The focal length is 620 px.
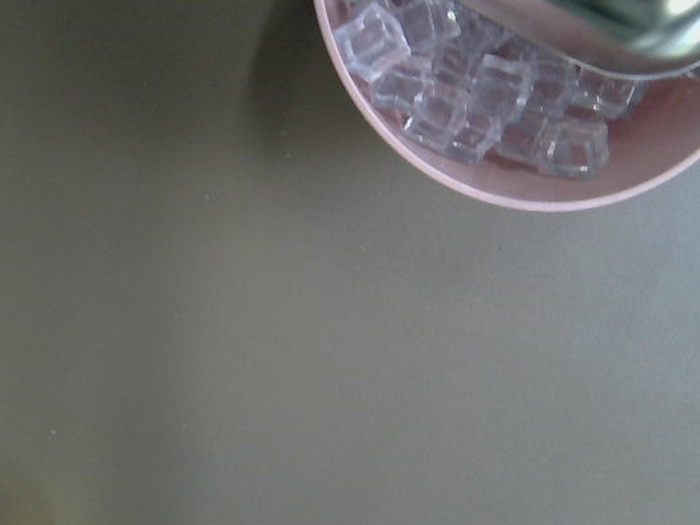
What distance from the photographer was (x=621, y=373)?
15.31 inches

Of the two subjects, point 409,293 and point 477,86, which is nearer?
point 477,86

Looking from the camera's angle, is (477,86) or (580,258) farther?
(580,258)

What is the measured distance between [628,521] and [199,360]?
0.294 metres

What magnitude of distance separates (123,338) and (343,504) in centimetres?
16.6

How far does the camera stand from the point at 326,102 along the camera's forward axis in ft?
1.098

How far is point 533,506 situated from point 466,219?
190 mm

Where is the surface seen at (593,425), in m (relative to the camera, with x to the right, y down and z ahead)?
(0.152, 0.101, 0.393)

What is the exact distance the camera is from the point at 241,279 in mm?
345

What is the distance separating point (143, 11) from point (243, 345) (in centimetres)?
18.8

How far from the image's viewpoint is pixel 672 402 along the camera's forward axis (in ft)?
1.304

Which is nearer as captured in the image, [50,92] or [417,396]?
[50,92]

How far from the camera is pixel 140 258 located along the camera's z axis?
0.336m

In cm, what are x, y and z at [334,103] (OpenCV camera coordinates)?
(-0.8, -8.7, 33.6)

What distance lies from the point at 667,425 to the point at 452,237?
0.189m

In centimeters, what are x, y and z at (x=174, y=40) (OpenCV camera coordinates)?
(-9.2, -11.7, 31.9)

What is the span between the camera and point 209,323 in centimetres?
34.8

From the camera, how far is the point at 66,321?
33.7 cm

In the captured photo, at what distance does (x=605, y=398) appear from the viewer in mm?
391

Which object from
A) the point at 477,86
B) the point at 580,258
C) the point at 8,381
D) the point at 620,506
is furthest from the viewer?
the point at 620,506

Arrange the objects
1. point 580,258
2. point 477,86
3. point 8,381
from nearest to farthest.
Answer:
point 477,86 → point 8,381 → point 580,258

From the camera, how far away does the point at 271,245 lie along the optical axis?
34.4 centimetres

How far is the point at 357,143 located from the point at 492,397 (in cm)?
17.3
